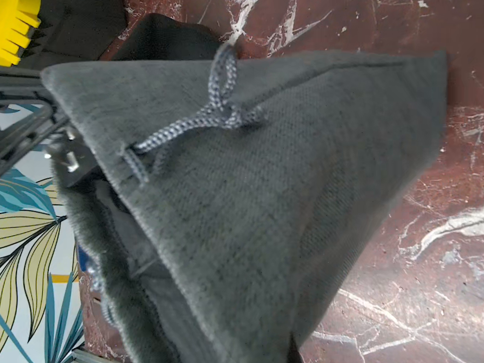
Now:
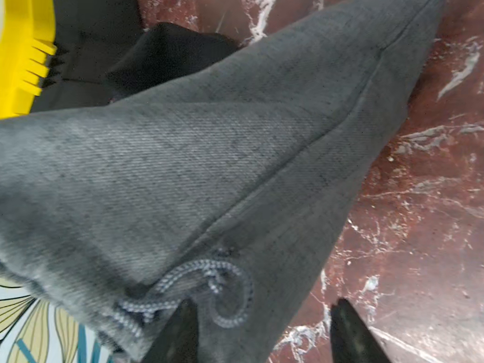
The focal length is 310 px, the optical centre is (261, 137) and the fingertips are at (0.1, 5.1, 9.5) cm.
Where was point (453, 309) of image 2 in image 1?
[375, 262]
